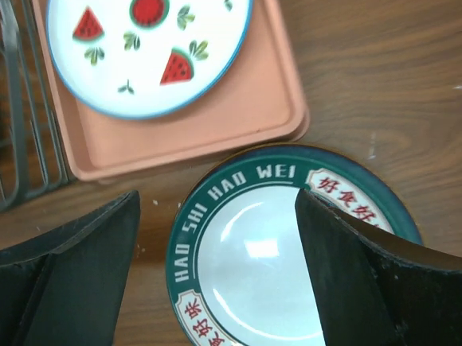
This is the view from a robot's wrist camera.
which way do i move the gripper sideways to get away from the plate located at (143, 37)?
[A] left
[B] right
[B]
To get the dish rack located at (23, 166) over to the plate located at (143, 37), would it have to go right or left in the image?
[A] left
[B] right
[B]
For moving the dish rack located at (23, 166) to the plate located at (143, 37), state the direction in the image: up or down.
[A] down
[B] up
[B]
Would the gripper's fingertips be past the plate located at (143, 37) after a 10 centimeters push forward?
[A] No
[B] Yes
[A]
